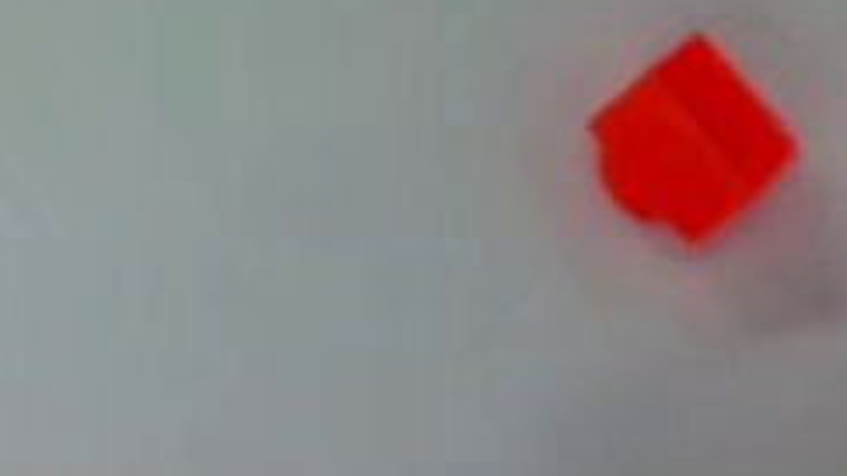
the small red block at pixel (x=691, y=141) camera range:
20.3 cm
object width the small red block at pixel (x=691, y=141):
1.7 cm
